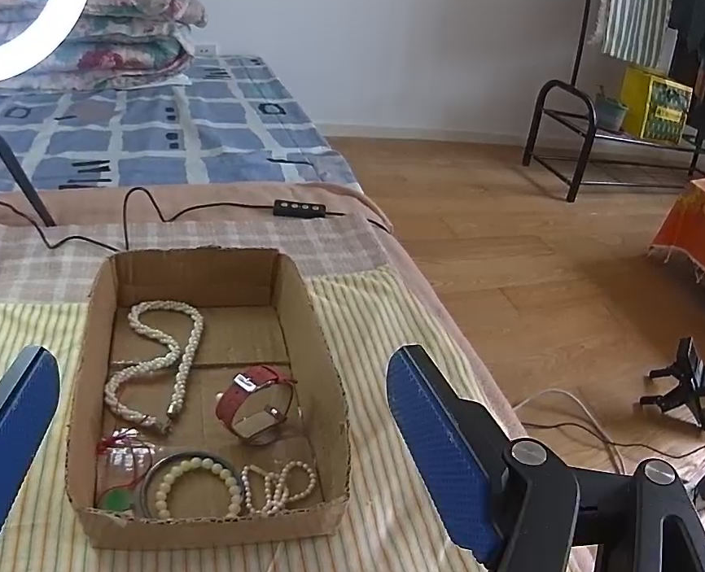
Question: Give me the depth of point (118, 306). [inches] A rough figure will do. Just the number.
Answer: 17

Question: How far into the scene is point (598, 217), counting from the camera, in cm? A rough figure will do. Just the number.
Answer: 166

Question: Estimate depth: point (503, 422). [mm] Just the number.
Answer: 425

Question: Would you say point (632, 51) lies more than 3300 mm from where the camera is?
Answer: No.

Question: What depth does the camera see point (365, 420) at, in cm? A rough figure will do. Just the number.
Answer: 40

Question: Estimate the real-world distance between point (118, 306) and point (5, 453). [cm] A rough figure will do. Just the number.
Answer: 39

